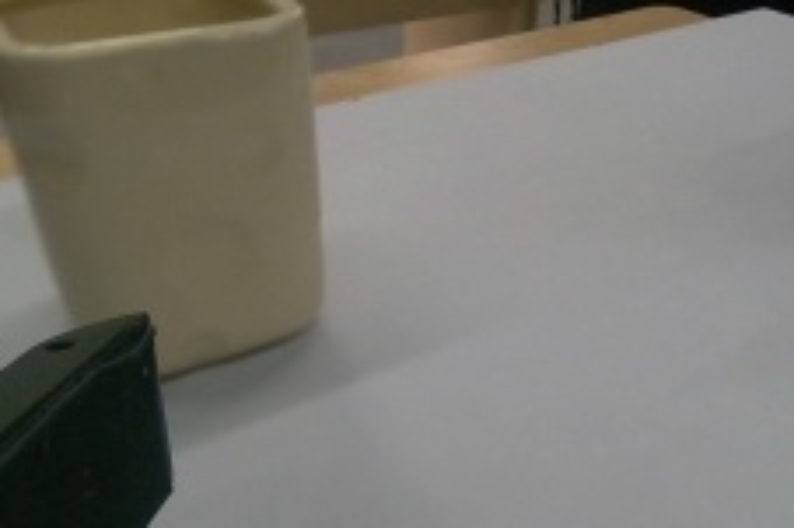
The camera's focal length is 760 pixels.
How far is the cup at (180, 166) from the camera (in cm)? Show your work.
True span ≈ 7.8 cm
Edges: (27, 183), (316, 151)
Apparent span = √((316 − 27)² + (183 − 151)²) = 291 px
Distance = focal length × true span ÷ apparent span = 760 × 7.8 ÷ 291 = 20.4 cm
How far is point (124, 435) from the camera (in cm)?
8.2
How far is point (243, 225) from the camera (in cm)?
22.4
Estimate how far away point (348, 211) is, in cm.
34.6
